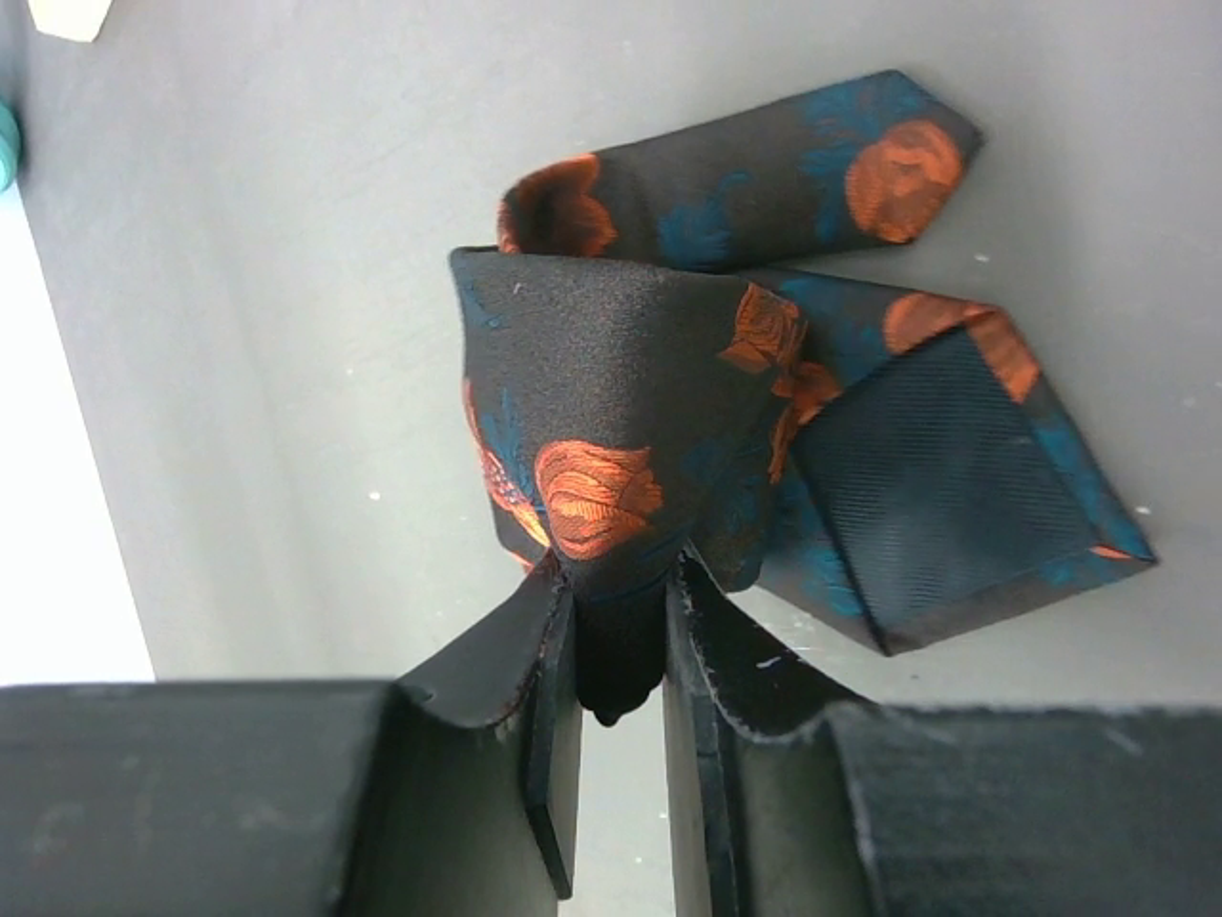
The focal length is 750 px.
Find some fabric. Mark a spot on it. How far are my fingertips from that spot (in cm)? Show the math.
Where the fingertips would meet: at (625, 556), depth ≈ 14.9 cm
Fabric: at (863, 449), depth ≈ 16.1 cm
Forward = object depth - fingertip depth = 16.1 - 14.9 = 1.2 cm
Right of the fingertips ≈ 5.2 cm
Down from the fingertips ≈ -2.1 cm
Distance = √(forward² + right² + down²) = √(1.2² + 5.2² + (-2.1)²) = 5.7 cm
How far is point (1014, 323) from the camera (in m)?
0.14
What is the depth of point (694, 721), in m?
0.07
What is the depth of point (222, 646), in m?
0.42
